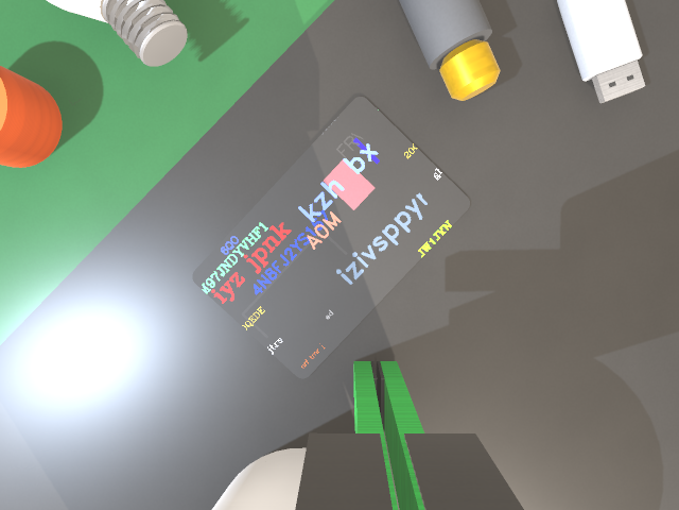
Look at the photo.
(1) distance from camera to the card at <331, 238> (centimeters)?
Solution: The card at <331, 238> sits about 15 centimeters away.
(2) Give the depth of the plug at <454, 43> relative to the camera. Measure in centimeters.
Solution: The camera is 12 centimeters from the plug at <454, 43>.
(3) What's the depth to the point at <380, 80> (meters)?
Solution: Somewhere near 0.14 meters.
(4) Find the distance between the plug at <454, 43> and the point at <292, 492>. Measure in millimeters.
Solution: Just about 136 millimeters.
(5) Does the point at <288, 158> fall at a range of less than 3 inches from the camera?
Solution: No.
